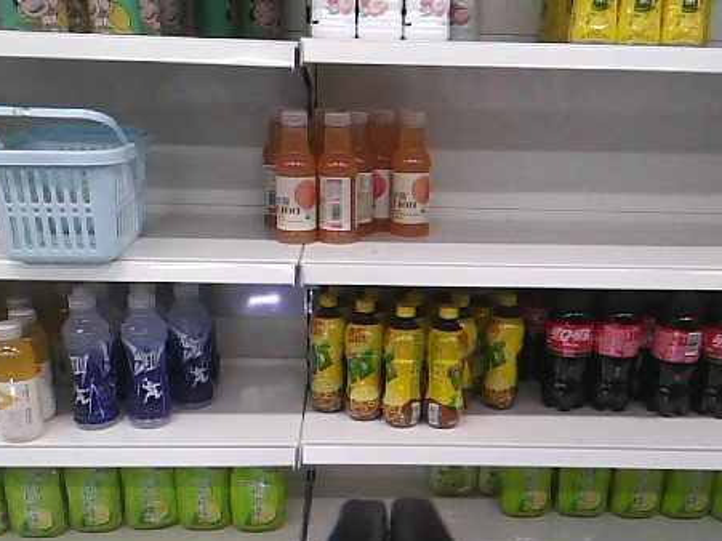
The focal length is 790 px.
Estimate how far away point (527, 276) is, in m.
1.148
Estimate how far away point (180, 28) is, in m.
1.218
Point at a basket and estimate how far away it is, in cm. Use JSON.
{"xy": [64, 183], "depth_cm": 103.8}
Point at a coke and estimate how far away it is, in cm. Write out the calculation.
Position in the image: (570, 328)
Opposite edges: (546, 348), (590, 352)
Size in pixels = √((590 - 546)² + (352 - 348)²) = 44 px
True size ≈ 7.5 cm
Distance = focal length · true size / size in pixels = 790 · 7.5 / 44 = 134.7 cm
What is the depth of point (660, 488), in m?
1.506
